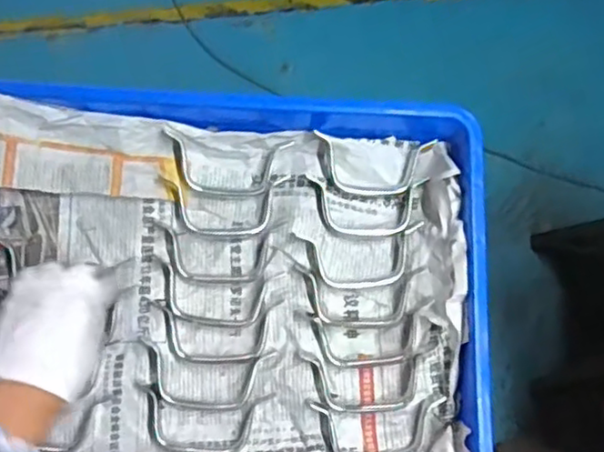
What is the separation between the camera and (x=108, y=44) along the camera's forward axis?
1.35 m

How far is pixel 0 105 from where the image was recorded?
59.8cm

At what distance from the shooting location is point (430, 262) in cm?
61.1

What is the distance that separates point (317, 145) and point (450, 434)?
0.30 metres

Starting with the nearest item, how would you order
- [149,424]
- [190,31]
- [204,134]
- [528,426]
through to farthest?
[149,424]
[204,134]
[528,426]
[190,31]

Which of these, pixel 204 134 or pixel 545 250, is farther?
pixel 545 250

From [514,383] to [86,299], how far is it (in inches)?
39.03

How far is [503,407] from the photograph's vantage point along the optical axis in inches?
48.86

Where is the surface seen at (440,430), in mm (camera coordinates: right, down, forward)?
(126, 186, 579)

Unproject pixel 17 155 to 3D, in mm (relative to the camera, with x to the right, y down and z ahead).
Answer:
(-262, -64, 604)

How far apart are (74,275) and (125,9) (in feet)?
3.53

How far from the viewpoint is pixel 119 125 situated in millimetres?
619

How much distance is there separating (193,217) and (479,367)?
29.5 cm

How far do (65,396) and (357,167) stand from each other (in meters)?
0.35

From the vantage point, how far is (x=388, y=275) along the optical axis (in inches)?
24.61

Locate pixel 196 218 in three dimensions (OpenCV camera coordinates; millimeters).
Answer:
(-101, -6, 622)

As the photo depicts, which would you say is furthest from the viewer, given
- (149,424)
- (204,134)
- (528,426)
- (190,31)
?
(190,31)

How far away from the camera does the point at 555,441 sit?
3.750 ft

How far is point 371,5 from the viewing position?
142.9cm

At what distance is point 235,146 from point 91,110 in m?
0.14

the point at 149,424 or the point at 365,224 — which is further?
the point at 365,224

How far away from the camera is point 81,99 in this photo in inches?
24.11
